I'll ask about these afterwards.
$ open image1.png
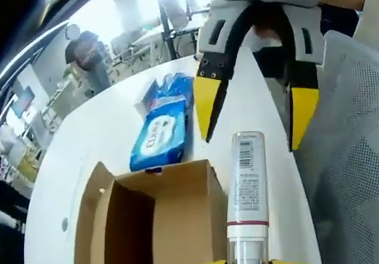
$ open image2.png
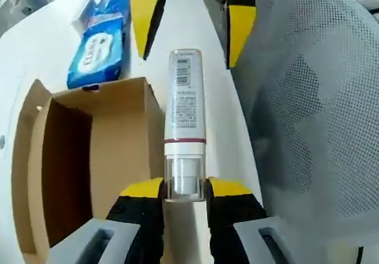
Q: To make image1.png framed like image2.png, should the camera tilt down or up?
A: down
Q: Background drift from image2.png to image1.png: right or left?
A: right
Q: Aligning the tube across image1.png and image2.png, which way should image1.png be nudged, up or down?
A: up
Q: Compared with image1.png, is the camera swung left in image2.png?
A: no
